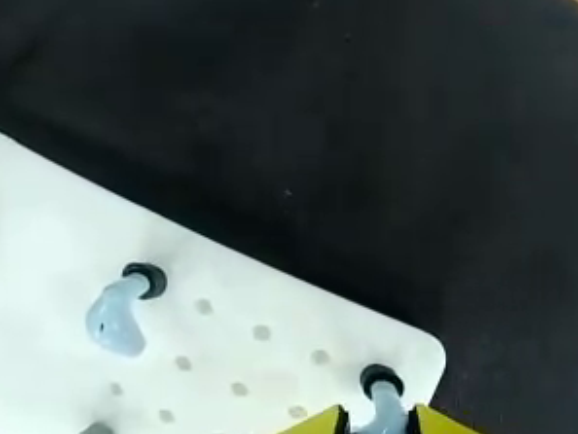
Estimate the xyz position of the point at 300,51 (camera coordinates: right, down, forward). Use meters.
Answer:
(0.002, -0.062, 0.147)

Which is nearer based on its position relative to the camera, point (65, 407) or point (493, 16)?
point (65, 407)

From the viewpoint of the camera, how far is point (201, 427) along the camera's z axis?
0.396ft

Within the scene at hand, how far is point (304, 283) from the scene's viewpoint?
12.7cm

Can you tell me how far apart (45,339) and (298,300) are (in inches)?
3.72

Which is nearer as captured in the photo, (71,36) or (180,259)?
(180,259)

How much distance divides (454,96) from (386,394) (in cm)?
11.0

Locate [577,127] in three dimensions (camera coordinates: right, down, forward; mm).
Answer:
(118, -42, 141)

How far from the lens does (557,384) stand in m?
0.12

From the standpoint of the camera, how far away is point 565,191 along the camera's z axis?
137mm

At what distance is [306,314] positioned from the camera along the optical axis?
12.5 cm

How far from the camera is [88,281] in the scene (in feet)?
0.42

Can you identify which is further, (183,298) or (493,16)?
(493,16)

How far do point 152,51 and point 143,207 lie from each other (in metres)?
0.06

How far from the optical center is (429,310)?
5.19 inches

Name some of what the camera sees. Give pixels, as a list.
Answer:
- light blue earbud (374,429)

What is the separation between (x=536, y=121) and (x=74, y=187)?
176 millimetres

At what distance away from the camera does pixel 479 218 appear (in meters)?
0.14
